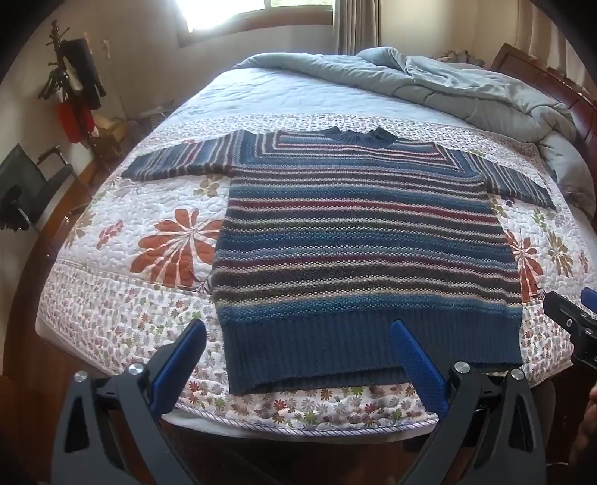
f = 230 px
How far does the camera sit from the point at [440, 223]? 12.7 inches.
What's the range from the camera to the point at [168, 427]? 7.4 inches.
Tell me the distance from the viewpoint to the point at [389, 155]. 17.4 inches.
